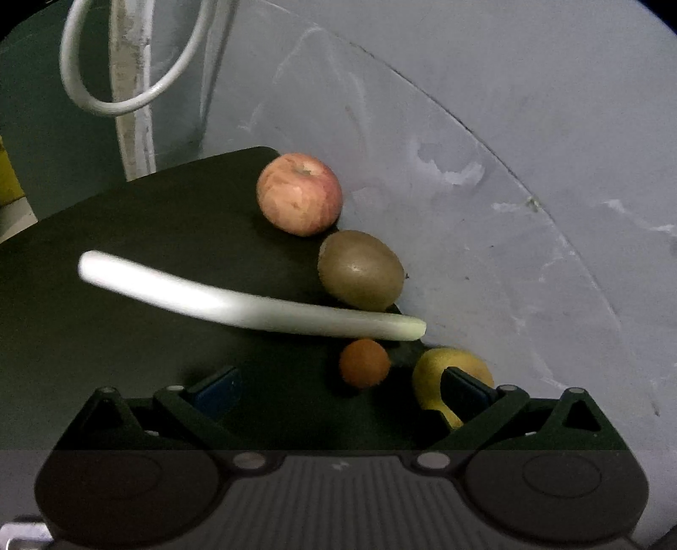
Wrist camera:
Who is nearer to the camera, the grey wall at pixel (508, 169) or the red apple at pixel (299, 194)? The grey wall.
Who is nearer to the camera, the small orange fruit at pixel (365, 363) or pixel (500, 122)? Pixel (500, 122).
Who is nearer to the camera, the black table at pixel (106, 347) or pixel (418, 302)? The black table at pixel (106, 347).
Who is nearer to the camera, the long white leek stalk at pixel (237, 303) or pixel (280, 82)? The long white leek stalk at pixel (237, 303).
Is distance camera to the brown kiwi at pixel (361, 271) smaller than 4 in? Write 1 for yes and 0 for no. 0
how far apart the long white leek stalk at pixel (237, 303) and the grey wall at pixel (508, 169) 176 mm.
